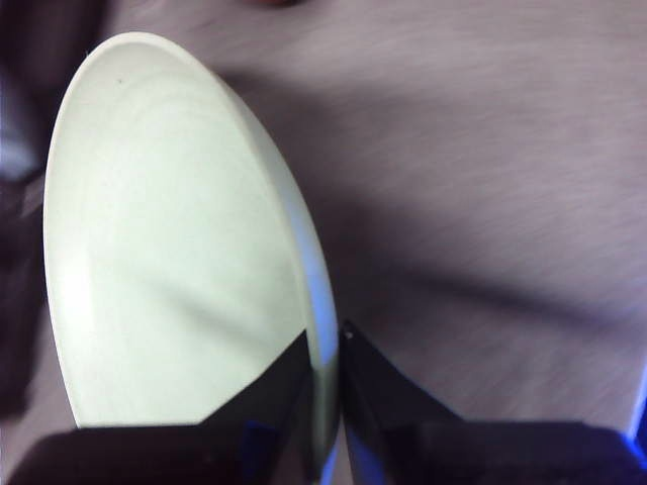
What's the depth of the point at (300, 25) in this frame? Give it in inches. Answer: 9.9 in
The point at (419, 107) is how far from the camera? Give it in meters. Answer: 0.216 m
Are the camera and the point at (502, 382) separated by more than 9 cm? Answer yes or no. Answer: yes
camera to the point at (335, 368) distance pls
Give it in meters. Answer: 0.108 m
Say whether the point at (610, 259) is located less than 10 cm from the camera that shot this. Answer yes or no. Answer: no
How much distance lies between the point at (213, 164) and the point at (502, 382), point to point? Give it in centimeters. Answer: 14.7 cm
